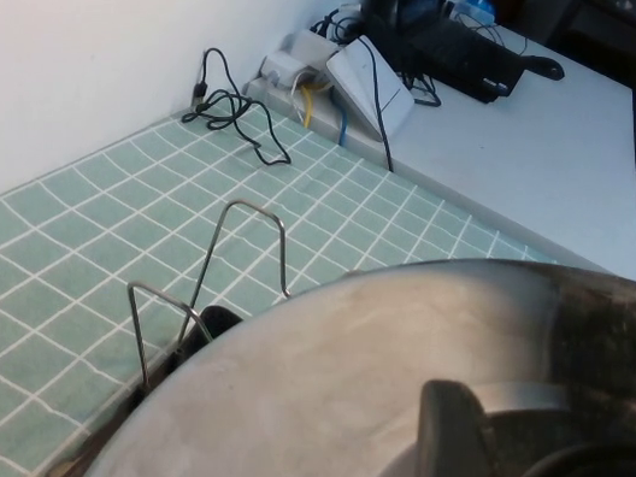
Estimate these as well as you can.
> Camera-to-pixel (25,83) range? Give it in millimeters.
598
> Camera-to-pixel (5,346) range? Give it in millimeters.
546
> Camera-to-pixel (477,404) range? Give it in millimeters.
103
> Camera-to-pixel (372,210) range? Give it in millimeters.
942
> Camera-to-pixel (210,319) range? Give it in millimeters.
604
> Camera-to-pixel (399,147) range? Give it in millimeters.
1045
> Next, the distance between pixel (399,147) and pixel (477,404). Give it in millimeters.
959
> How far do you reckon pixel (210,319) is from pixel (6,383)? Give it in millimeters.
164
